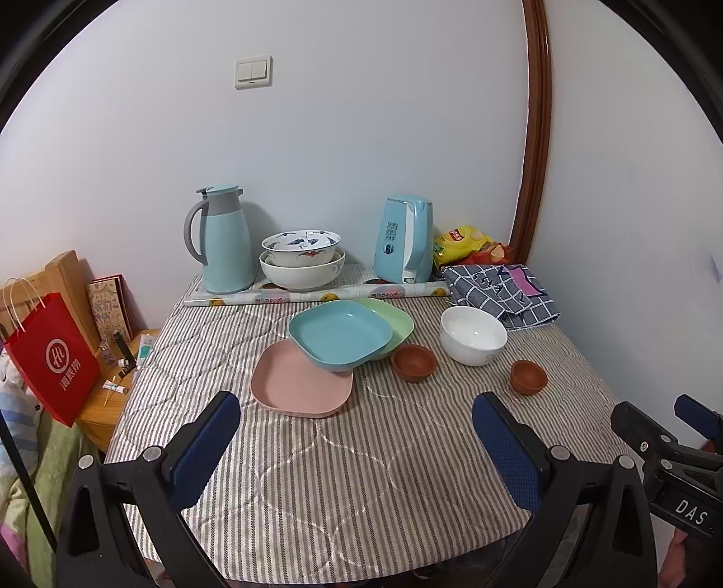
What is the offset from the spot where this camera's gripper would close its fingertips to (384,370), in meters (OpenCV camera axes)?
(0.044, 0.054, 0.301)

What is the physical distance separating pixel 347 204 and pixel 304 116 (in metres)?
0.258

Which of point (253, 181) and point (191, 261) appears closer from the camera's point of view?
point (253, 181)

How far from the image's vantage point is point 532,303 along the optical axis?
0.564 m

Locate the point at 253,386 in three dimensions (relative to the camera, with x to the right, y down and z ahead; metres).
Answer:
(-0.143, 0.100, 0.359)

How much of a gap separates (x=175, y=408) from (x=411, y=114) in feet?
2.626

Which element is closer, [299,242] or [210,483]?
[210,483]

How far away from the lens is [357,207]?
2.244ft

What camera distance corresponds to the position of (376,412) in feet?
1.190

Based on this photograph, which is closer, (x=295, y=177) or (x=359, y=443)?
(x=359, y=443)

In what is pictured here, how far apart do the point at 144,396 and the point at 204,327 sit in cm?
19.3

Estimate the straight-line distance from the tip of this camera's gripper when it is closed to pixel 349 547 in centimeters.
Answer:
22.1

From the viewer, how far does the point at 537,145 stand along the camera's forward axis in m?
0.594

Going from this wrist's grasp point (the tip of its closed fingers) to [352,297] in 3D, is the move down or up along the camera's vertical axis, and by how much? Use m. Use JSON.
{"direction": "up", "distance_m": 0.071}

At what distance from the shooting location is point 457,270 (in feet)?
1.957

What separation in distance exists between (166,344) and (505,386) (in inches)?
24.32

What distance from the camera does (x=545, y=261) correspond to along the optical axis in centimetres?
70.9

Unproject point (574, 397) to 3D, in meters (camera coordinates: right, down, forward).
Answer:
(0.393, 0.149, 0.371)

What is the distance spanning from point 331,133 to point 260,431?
2.096 ft

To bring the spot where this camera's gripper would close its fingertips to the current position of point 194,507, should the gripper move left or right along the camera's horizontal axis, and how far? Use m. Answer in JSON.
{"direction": "left", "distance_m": 0.187}

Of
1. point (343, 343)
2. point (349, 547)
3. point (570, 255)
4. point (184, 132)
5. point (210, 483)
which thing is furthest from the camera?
point (570, 255)

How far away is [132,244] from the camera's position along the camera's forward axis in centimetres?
59.1

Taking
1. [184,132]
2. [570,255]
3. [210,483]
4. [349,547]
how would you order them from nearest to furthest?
[349,547]
[210,483]
[184,132]
[570,255]

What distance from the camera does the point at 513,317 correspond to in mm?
552

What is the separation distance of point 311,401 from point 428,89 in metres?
0.757

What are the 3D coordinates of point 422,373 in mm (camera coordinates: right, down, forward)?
(103, 92, 419)

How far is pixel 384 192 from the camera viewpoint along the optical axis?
2.202ft
